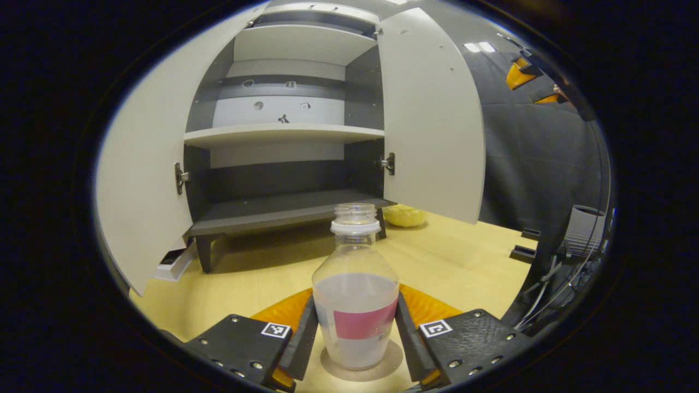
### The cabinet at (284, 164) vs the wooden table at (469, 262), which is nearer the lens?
The wooden table.

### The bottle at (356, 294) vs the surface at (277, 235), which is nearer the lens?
The bottle at (356, 294).

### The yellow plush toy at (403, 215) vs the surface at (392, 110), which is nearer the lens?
The surface at (392, 110).

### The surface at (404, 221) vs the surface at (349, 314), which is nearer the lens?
The surface at (349, 314).

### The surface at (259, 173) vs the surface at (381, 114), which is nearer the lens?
The surface at (381, 114).

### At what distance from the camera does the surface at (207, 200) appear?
About 395 mm.

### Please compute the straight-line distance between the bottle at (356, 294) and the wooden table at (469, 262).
About 407 mm.

